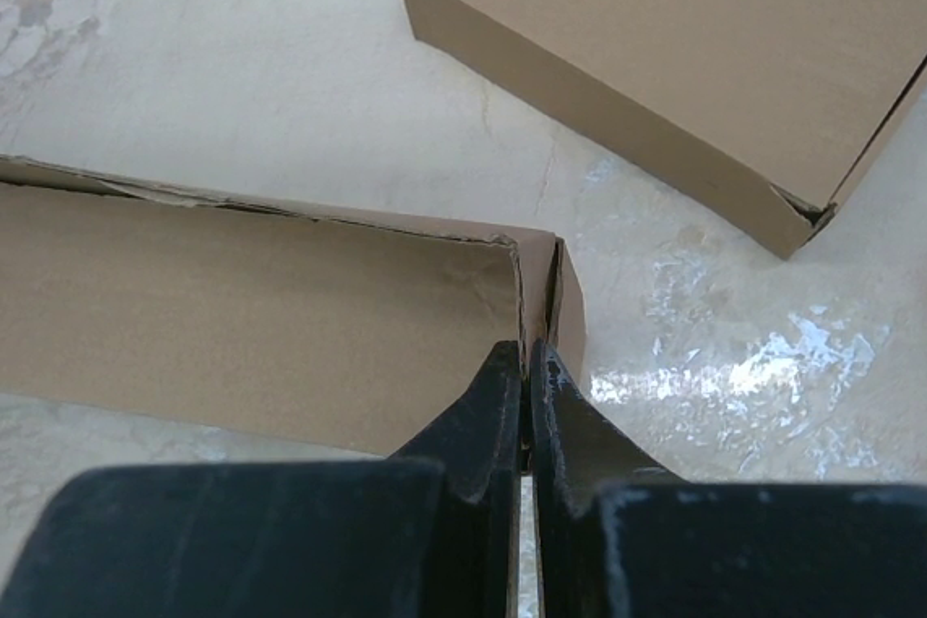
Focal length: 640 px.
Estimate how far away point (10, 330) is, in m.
0.202
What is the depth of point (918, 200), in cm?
33.9
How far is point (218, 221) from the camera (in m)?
0.188
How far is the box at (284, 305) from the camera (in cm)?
18.5
